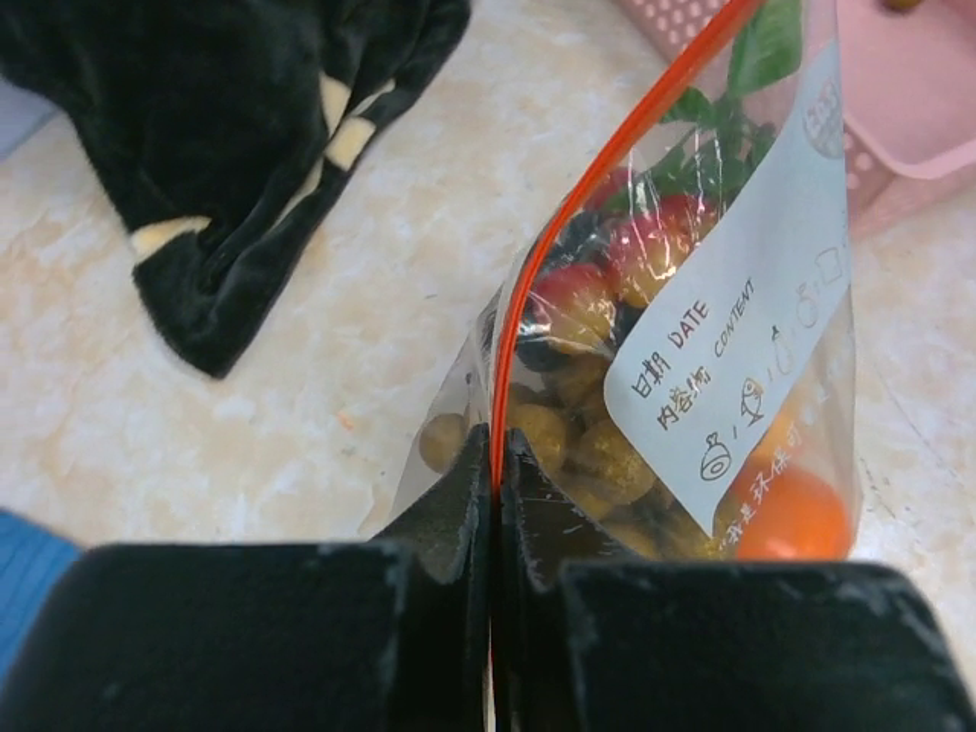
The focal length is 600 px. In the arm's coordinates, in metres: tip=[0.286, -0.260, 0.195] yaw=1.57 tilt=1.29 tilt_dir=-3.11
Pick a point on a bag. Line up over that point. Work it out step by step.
Bag: at (665, 343)
Going straight down, the gripper lands at: (499, 443)
Gap right in the picture ~ 0.041 m
Gap up in the picture ~ 0.021 m
Picture right, in the arm's axes = (cos(yaw), sin(yaw)) = (cos(1.57), sin(1.57)) = (0.001, 1.000)
Picture up, in the arm's axes = (-sin(yaw), cos(yaw)) = (-1.000, 0.001)
Move = gap right * picture right + gap up * picture up = 0.041 * (0.001, 1.000) + 0.021 * (-1.000, 0.001) = (-0.021, 0.041) m
Goal = tip + move = (0.286, -0.260) + (-0.021, 0.041) = (0.265, -0.219) m
Length of the move = sqrt((-0.021)**2 + 0.041**2) = 0.046 m
Already lined up (within 0.02 m)? 0.046 >= 0.02, so no
